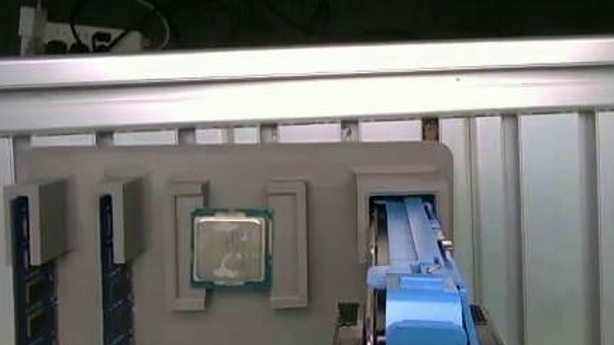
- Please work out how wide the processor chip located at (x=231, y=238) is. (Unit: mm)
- Somewhere near 34 millimeters.
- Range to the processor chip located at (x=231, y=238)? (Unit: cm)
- The processor chip located at (x=231, y=238) sits about 25.5 centimeters away.
